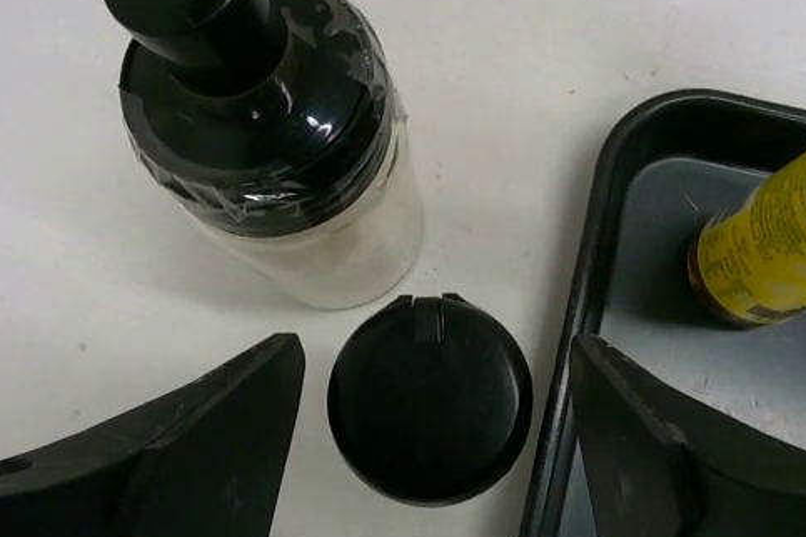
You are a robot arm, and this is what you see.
[request] Distance between end-effector fingertips and the small dark-capped jar at <429, 401>, in mm?
[reply] 24 mm.
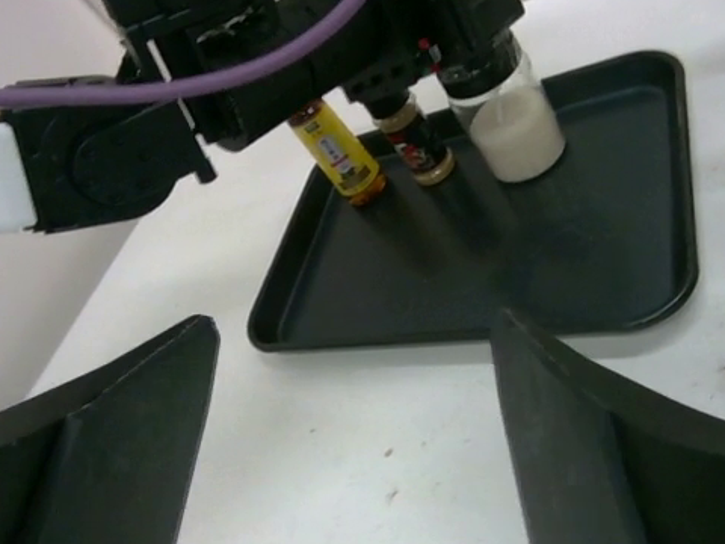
[request] Distance between end-effector fingertips and the small bottle at <416, 147>, in mm?
[reply] 358 mm.
